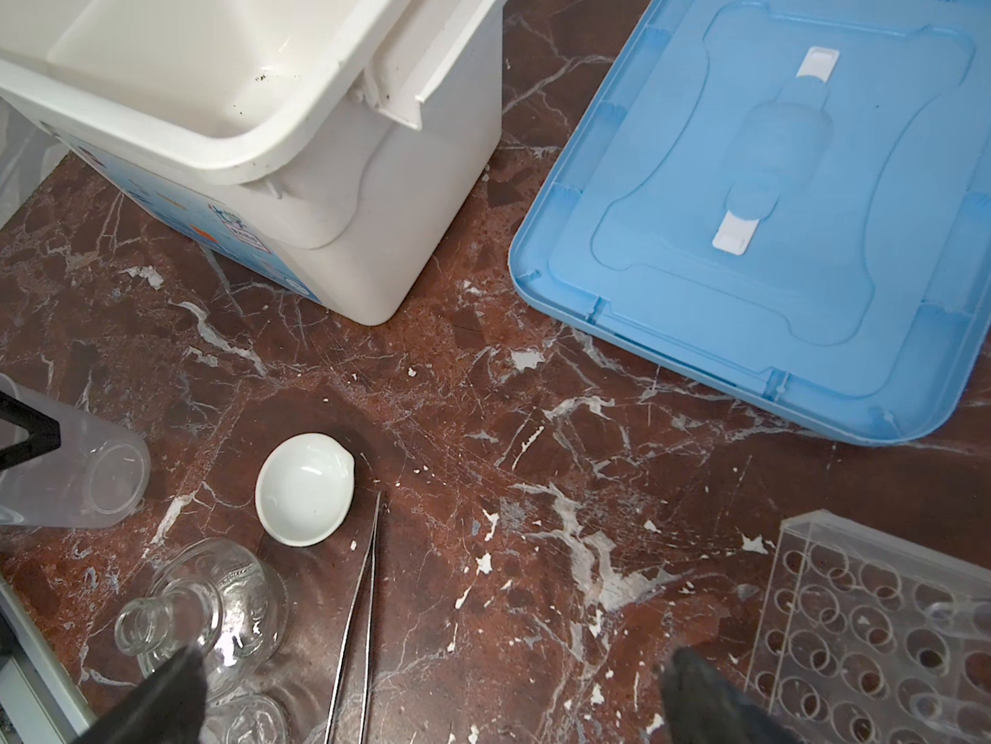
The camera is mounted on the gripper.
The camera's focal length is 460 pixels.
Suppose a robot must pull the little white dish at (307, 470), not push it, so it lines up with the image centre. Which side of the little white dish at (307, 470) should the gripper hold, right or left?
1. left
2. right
2
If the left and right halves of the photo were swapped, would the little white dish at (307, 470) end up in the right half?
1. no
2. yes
2
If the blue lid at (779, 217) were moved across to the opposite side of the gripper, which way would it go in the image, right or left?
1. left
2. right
1
